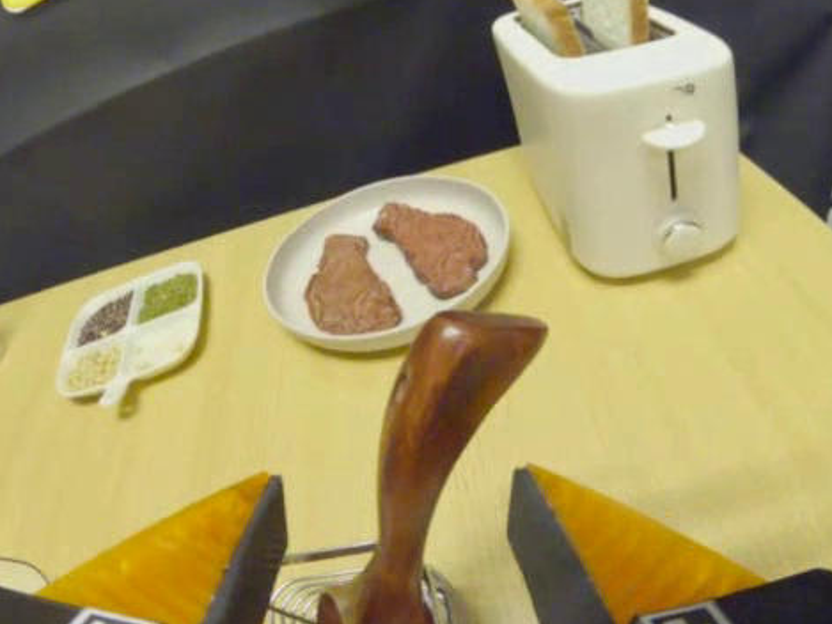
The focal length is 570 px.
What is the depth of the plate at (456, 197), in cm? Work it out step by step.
Real span ≈ 20.8 cm
Edges: (280, 322), (497, 201)
Span in the image = sqrt((497 - 280)^2 + (322 - 201)^2) = 248 px
Depth = focal length * real span / span in the image = 570 * 20.8 / 248 = 47.8 cm
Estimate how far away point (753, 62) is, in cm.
60.5
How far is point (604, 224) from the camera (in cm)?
33.4
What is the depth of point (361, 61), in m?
0.609
